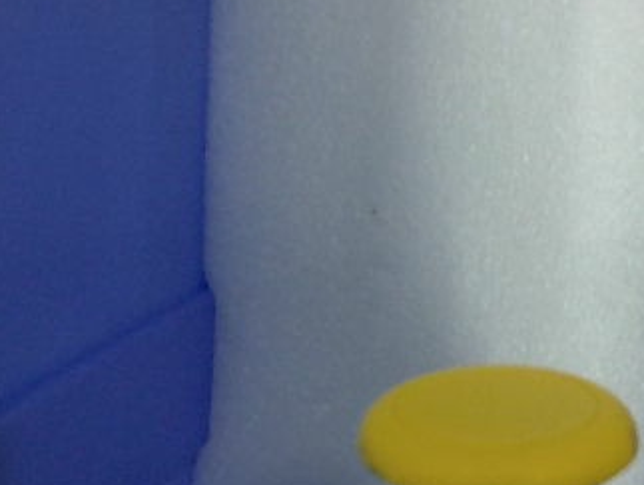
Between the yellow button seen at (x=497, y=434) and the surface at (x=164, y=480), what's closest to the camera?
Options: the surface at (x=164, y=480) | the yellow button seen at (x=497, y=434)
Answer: the yellow button seen at (x=497, y=434)
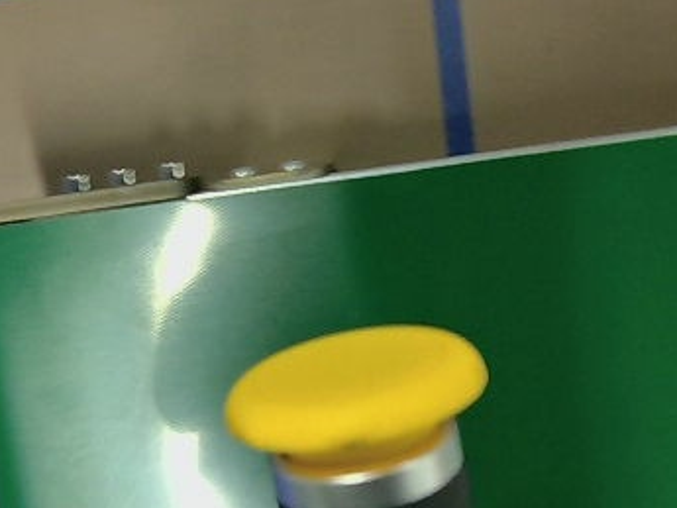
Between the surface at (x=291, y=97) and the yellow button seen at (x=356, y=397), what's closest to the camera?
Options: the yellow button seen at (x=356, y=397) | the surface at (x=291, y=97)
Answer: the yellow button seen at (x=356, y=397)
